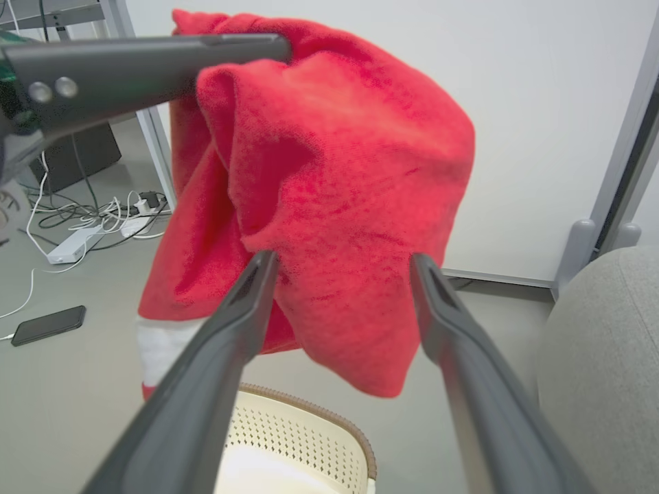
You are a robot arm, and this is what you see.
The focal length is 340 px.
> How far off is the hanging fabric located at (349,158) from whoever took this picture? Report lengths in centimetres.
9.7 cm
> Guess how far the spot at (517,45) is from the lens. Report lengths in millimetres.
509 mm
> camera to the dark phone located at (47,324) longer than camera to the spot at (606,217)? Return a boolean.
True
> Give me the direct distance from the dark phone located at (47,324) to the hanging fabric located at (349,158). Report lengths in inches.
41.9 in
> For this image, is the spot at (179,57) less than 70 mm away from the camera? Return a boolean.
False
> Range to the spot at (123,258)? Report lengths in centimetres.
109.6 cm
